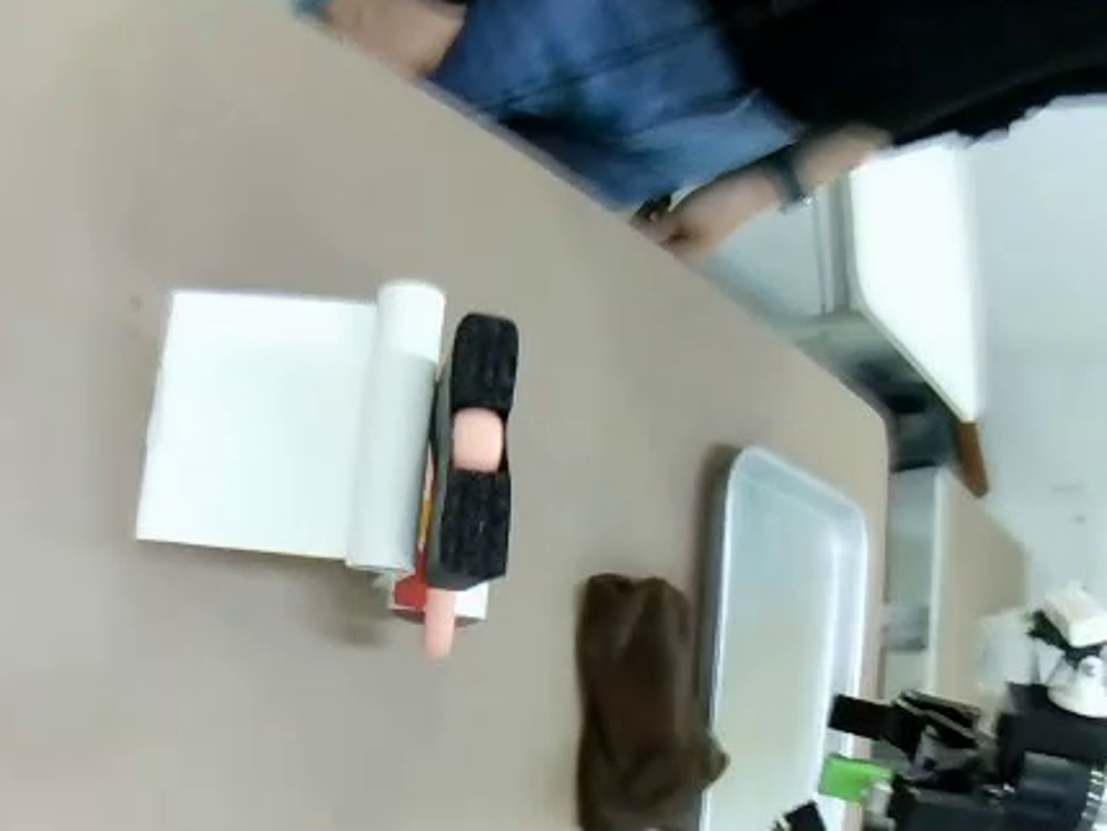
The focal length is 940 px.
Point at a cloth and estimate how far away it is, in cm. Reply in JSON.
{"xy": [638, 739], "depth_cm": 55.3}
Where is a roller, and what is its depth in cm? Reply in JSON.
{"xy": [439, 476], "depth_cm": 28.8}
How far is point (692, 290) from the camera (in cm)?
66.2
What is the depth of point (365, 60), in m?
0.437
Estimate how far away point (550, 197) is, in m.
0.543
